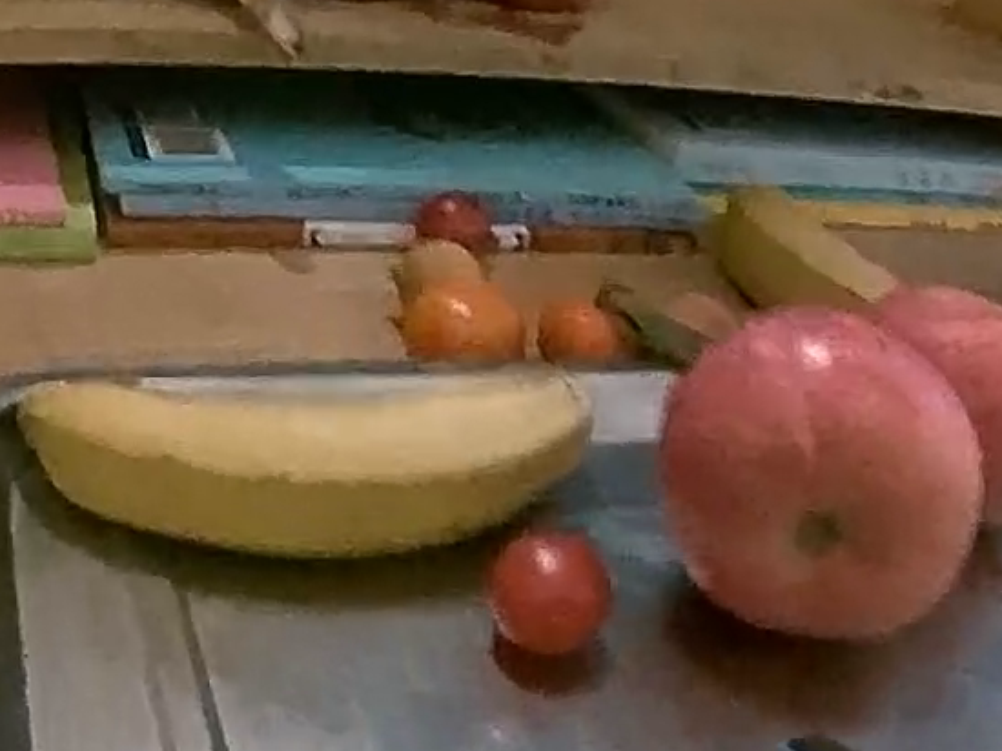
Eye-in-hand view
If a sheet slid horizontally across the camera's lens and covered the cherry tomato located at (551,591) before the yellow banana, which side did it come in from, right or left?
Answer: right
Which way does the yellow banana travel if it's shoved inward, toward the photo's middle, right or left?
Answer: right
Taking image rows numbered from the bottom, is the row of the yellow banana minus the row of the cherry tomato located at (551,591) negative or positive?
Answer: positive
